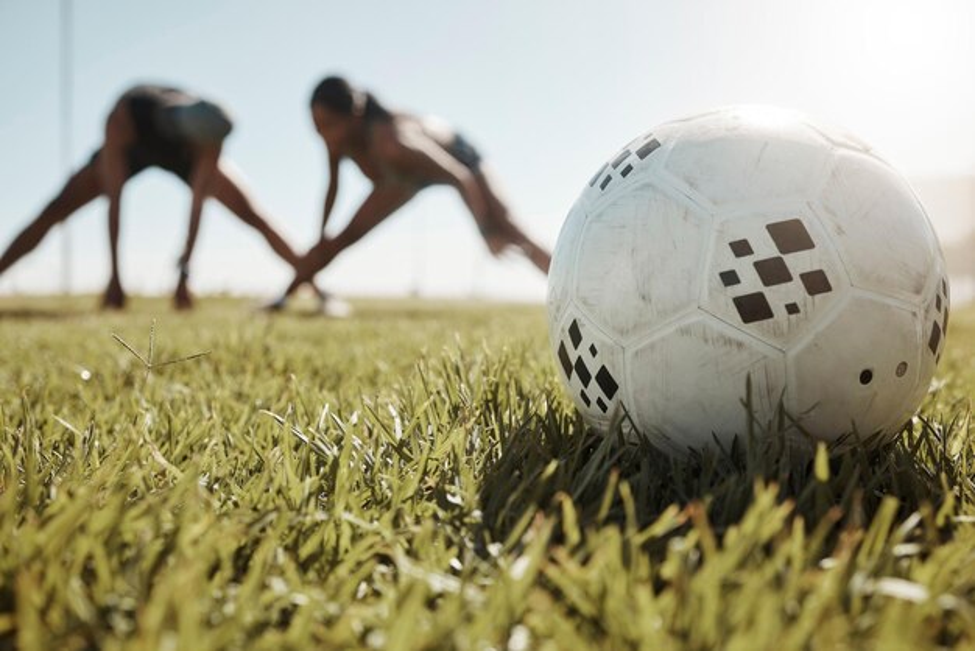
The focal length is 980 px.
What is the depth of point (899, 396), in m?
0.543
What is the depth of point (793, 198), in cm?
53.7
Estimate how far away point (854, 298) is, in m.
0.534
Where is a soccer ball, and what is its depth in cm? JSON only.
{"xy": [748, 287], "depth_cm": 53.1}
